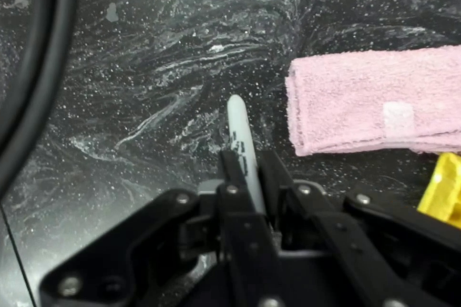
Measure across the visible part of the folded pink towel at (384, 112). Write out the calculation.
Real size ≈ 7.3 cm
Opposite edges: (384, 51), (384, 148)
Size in the image = 148 − 51 = 97 px
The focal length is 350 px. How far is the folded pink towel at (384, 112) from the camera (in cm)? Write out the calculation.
Distance from the camera = focal length × real size ÷ size in the image = 350 × 7.3 ÷ 97 = 26.3 cm
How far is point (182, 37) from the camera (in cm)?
31.1
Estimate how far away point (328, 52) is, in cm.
28.6
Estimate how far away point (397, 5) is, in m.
0.270
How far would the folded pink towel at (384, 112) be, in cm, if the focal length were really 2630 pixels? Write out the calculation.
Distance from the camera = focal length × real size ÷ size in the image = 2630 × 7.3 ÷ 97 = 197.9 cm
